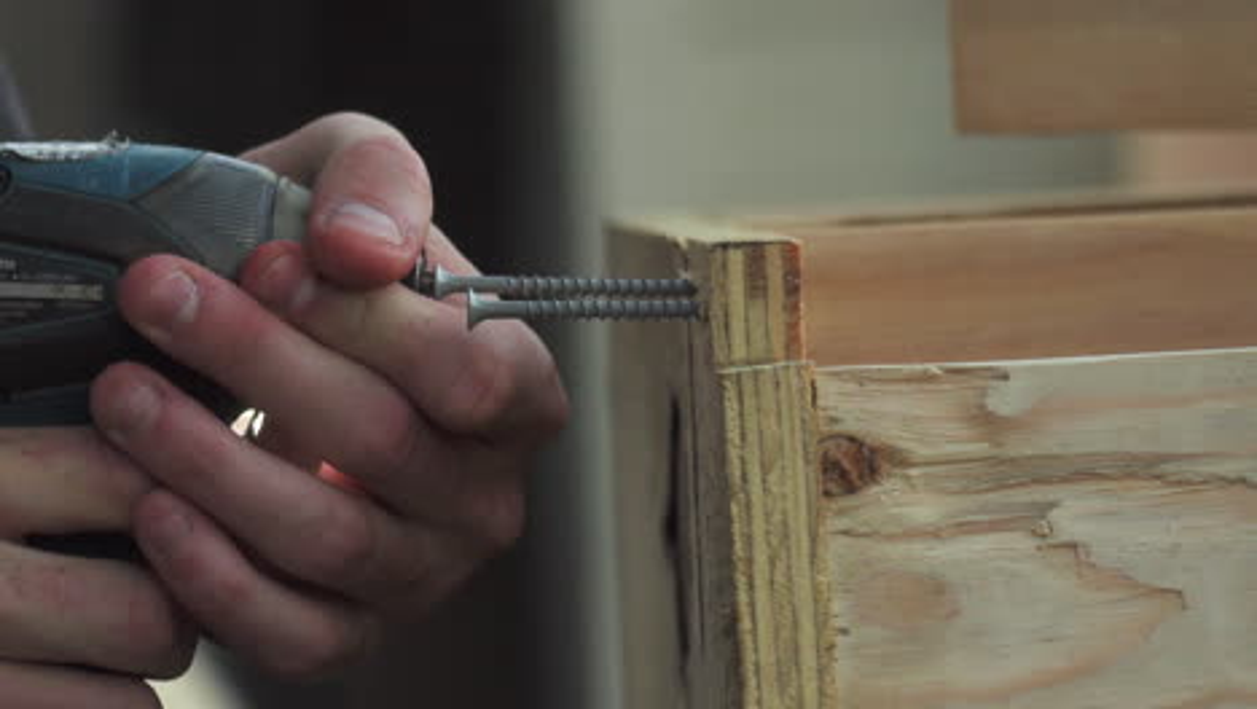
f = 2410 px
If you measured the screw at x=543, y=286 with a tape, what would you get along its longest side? Around 0.050 m.
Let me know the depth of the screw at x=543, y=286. Around 0.403 m.
